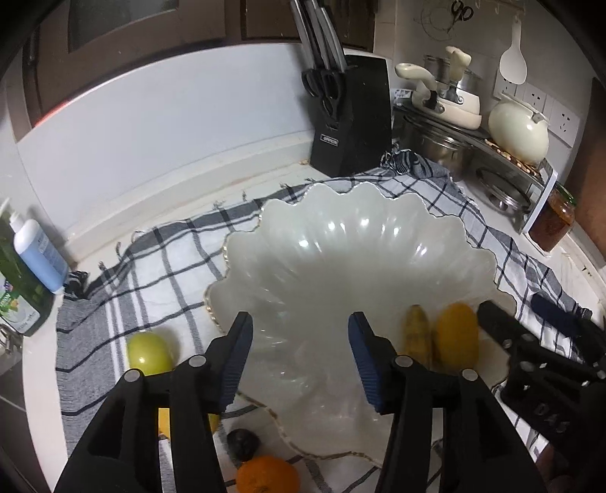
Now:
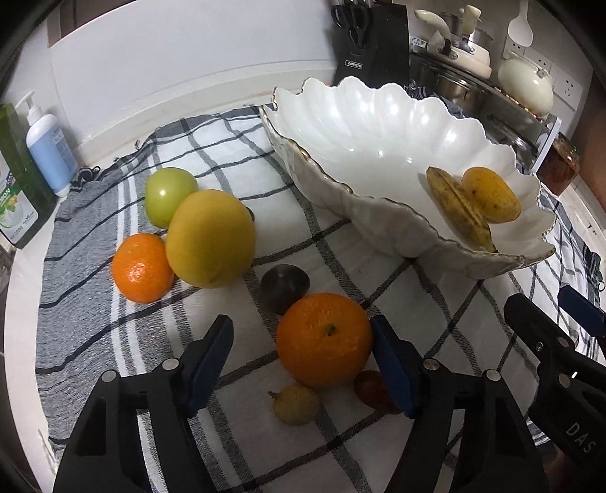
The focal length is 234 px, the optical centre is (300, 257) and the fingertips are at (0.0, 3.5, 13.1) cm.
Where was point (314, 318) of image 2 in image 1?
[254, 480]
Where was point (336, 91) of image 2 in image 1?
[299, 211]
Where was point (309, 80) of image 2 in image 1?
[267, 208]
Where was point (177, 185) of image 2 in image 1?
[152, 352]
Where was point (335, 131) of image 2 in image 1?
[298, 263]
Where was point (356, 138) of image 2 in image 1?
[324, 264]
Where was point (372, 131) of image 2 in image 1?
[341, 251]
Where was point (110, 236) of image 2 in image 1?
[108, 365]
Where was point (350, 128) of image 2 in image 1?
[316, 252]
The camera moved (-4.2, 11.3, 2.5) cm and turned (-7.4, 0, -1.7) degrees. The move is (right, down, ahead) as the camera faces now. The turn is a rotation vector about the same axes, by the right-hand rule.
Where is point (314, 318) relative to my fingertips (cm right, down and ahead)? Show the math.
Same point in image 1: (254, 480)
Lens distortion: too large to triangulate
Estimated depth ≈ 9.8 cm
Right of the camera = (x − centre x) × depth ÷ focal length = (314 − 300) × 9.8 ÷ 234 = 0.6 cm
Down from the camera = (y − centre y) × depth ÷ focal length = (318 − 257) × 9.8 ÷ 234 = 2.6 cm
Offset = (right, down, depth) − fingertips = (0.6, 2.6, 9.8) − (0.0, 3.5, 13.1) = (0.6, -0.9, -3.3) cm
If I closed now, would that point be between the fingertips? maybe
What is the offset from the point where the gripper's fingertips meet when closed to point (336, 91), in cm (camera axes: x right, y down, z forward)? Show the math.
Same point in image 1: (299, 211)
Lens distortion: too large to triangulate
Estimated depth ≈ 22.5 cm
Right of the camera ≈ 4.4 cm
Down from the camera ≈ -19.9 cm
Offset = (right, down, depth) − fingertips = (4.4, -19.9, 22.5) − (0.0, 3.5, 13.1) = (4.4, -23.4, 9.4) cm
If I closed now, would that point be between the fingertips? no
